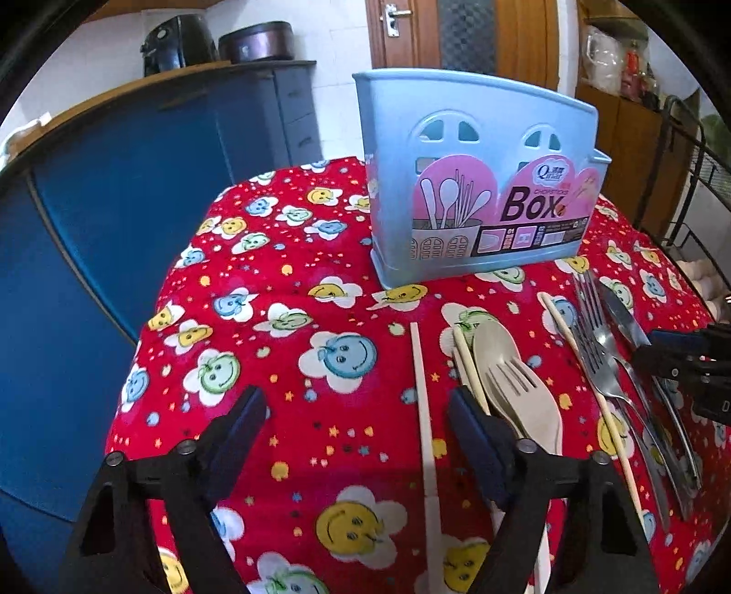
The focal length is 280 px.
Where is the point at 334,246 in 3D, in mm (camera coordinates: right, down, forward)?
(-21, -56, 231)

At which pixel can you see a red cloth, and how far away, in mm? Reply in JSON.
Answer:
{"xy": [283, 320], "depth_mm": 185}

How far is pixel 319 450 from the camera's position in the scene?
0.393 ft

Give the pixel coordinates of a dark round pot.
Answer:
(256, 41)

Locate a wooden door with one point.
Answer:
(402,32)

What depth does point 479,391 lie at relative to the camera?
0.401 ft

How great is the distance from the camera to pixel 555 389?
123 millimetres

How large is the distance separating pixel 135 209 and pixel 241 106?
17.80 inches

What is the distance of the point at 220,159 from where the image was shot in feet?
1.86

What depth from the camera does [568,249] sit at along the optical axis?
7.29 inches

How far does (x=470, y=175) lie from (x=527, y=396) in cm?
11.5

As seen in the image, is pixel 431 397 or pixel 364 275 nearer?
pixel 431 397

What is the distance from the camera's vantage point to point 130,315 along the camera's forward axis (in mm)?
382

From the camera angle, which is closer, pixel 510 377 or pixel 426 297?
pixel 510 377

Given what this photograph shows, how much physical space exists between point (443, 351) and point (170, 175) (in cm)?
58.5

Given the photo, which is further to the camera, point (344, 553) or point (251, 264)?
point (251, 264)

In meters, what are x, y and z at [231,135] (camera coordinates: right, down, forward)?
(-0.337, -0.470, 0.580)

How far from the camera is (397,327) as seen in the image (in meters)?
0.15

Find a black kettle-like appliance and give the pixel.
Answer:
(176, 44)

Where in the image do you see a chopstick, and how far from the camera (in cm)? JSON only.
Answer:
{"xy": [422, 402], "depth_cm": 12.1}

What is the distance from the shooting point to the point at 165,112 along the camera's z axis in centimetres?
34.3

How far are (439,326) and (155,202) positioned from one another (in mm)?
544
